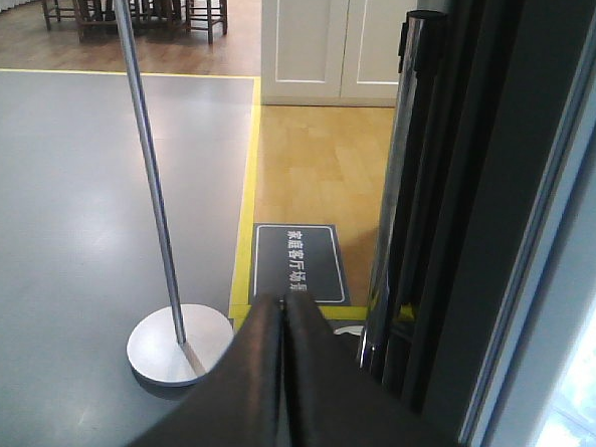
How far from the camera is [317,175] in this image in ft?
7.180

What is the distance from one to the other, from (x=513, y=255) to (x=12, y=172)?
7.477ft

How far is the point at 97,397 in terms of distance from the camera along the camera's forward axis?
3.865ft

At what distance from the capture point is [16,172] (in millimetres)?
2122

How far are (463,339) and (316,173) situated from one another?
1.851 meters

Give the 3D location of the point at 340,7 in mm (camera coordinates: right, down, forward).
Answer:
(234, -1200, 2718)

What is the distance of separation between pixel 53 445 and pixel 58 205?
106.8 centimetres

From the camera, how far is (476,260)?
13.52 inches

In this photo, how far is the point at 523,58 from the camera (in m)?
0.277

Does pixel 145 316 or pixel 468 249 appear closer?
pixel 468 249

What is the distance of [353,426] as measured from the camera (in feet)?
0.218

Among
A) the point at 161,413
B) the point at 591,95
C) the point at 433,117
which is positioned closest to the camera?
the point at 591,95

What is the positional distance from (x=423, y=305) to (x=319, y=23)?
102.95 inches

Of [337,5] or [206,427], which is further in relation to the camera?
[337,5]

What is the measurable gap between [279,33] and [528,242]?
2.687 meters

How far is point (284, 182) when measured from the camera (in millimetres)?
2131

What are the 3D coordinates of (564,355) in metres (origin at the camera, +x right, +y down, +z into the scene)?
(0.175, 0.086, 0.340)

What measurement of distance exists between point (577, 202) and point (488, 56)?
0.335ft

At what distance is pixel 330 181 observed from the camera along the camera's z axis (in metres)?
2.143

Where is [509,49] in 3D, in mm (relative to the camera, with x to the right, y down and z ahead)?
(125, -103, 296)

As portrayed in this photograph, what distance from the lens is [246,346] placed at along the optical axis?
0.091 metres

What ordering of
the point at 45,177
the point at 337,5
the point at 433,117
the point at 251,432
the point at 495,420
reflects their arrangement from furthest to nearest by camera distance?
the point at 337,5 > the point at 45,177 > the point at 433,117 > the point at 495,420 > the point at 251,432

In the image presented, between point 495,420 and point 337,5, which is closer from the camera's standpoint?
point 495,420
